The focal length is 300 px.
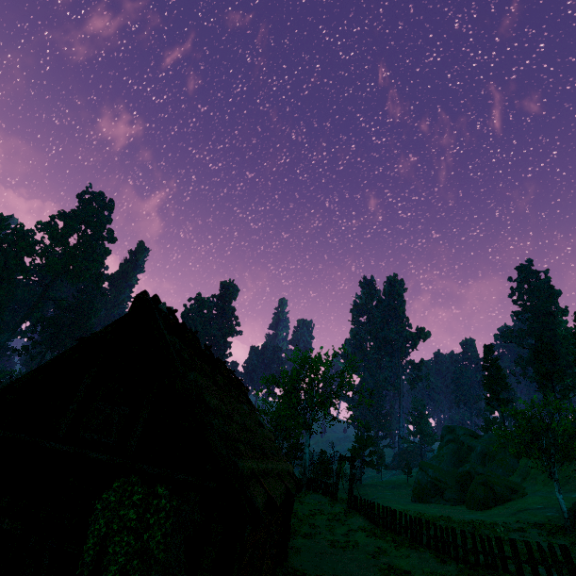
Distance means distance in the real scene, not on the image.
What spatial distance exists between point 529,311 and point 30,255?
112 m

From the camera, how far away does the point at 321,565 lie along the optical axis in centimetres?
1522

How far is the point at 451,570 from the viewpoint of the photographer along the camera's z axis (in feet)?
43.6

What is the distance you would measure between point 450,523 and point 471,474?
1935cm

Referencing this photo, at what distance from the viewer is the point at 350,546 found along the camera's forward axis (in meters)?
16.7

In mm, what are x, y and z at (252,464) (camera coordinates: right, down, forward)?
(-970, 4764, 8067)

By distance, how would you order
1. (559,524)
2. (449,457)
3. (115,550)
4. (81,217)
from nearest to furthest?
1. (115,550)
2. (559,524)
3. (449,457)
4. (81,217)

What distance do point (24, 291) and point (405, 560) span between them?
96.5 metres

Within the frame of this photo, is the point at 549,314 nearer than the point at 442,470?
No

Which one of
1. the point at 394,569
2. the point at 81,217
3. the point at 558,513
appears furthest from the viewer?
the point at 81,217

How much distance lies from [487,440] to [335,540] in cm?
4489

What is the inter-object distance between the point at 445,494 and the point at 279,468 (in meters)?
38.9

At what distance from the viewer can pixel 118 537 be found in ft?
20.3

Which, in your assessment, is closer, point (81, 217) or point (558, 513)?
point (558, 513)

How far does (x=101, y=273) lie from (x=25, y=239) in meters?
18.9

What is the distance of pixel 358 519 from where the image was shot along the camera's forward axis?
21.2 metres

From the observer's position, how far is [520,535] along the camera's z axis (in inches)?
875

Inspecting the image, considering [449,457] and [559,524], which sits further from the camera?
[449,457]

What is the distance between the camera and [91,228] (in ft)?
249

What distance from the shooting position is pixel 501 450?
45875 mm

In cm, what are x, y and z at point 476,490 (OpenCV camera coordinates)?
(2219, 2392, 3542)

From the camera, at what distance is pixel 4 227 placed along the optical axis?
6758 cm

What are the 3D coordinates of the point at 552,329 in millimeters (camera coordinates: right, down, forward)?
(56329, 8920, 64554)
